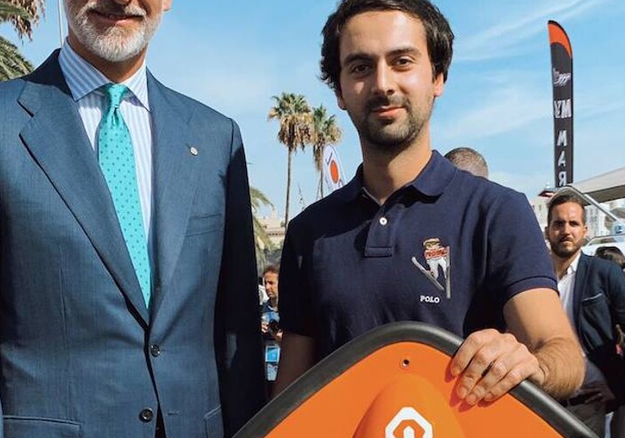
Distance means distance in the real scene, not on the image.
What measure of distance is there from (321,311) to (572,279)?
11.5 ft

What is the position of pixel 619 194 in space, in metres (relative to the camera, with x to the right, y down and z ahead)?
(6.18, -0.48, 16.66)

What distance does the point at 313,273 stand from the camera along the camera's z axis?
2012 millimetres

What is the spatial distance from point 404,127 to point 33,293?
92 cm

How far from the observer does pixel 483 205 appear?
193 cm

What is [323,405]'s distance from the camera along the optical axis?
144 cm

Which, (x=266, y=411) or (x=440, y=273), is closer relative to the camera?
(x=266, y=411)

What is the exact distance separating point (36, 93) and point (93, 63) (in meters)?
0.16

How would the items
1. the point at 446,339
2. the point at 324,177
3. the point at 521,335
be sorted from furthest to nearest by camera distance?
the point at 324,177
the point at 521,335
the point at 446,339

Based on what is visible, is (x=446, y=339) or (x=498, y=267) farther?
(x=498, y=267)

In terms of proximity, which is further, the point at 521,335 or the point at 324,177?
the point at 324,177

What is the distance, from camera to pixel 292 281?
2127mm

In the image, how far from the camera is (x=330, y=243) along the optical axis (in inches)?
78.9

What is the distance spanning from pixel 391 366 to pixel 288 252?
75 centimetres

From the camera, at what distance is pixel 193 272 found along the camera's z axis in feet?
6.61

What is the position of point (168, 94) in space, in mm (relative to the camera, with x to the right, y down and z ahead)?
(-379, -329, 2223)

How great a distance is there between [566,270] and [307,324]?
3478 millimetres

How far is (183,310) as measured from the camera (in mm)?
1988

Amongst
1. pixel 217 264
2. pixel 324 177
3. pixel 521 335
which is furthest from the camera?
pixel 324 177

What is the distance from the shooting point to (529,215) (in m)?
1.92

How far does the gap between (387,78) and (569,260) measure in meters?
3.55

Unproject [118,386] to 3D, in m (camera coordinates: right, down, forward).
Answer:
(-0.43, 0.37, 1.90)

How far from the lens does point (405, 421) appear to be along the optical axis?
4.67 ft
